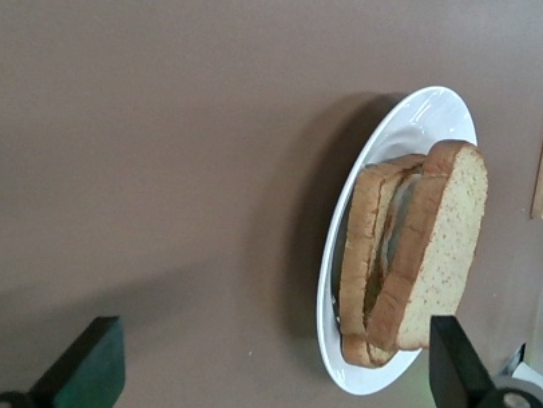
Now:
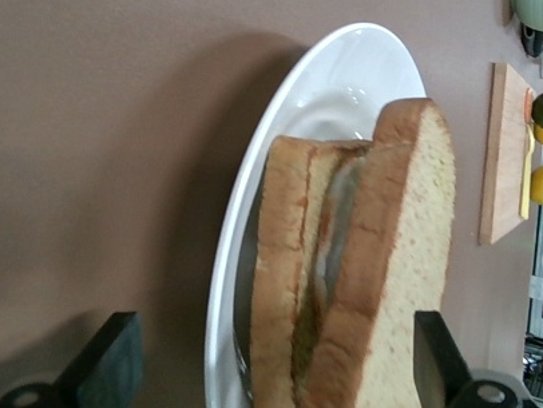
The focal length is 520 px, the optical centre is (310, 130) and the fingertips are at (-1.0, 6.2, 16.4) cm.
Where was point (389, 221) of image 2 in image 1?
[428, 225]
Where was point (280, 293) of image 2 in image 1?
[359, 262]
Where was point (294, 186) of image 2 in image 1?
[371, 202]
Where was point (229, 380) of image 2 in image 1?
[327, 309]
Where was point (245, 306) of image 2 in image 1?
[338, 267]
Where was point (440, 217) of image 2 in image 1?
[470, 217]
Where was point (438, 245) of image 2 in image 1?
[466, 235]
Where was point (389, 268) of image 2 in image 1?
[426, 253]
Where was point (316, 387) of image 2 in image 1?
[377, 317]
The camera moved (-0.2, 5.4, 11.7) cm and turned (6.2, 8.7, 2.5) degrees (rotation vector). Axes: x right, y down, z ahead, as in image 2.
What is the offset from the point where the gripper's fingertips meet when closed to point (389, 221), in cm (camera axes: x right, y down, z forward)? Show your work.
Match in image 1: (428, 225)
Lens distortion: small
Corrected for the turn = (428, 225) rotated by (-6.2, -8.7, -2.5) degrees = (354, 278)
Parallax in y = 278 - 221 = 57 px
Pixels from centre = 278 - 130 = 148 px
Depth = (focal length * move down - pixels from centre * move ahead) / parallax = (520 * 5.4 - 148 * 11.7) / 57 = (2808 - 1731.6) / 57 = 1076.4 / 57 = 18.9 cm
Right of the camera = (x - centre x) * depth / focal length = (389 - 310) * 18.9 / 520 = 2.9 cm
Down from the camera = (y - centre y) * depth / focal length = (221 - 130) * 18.9 / 520 = 3.3 cm
Offset = (right, down, depth) - fingertips = (2.9, 3.3, 18.9) - (-1.0, 6.2, 16.4) = (3.9, -2.9, 2.5) cm
Would closing now pinch that exact spot? no
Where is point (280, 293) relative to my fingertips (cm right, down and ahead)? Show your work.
Match in image 1: (359, 262)
Lens distortion: small
Corrected for the turn = (359, 262) rotated by (-6.2, -8.7, -2.5) degrees = (287, 323)
Parallax in y = 323 - 293 = 30 px
Pixels from centre = 323 - 130 = 193 px
Depth = (focal length * move down - pixels from centre * move ahead) / parallax = (520 * 5.4 - 193 * 11.7) / 30 = (2808 - 2258.1) / 30 = 549.9 / 30 = 18.3 cm
Right of the camera = (x - centre x) * depth / focal length = (280 - 310) * 18.3 / 520 = -1.1 cm
Down from the camera = (y - centre y) * depth / focal length = (293 - 130) * 18.3 / 520 = 5.7 cm
Offset = (right, down, depth) - fingertips = (-1.1, 5.7, 18.3) - (-1.0, 6.2, 16.4) = (-0.1, -0.5, 1.9) cm
Would closing now pinch that exact spot? no
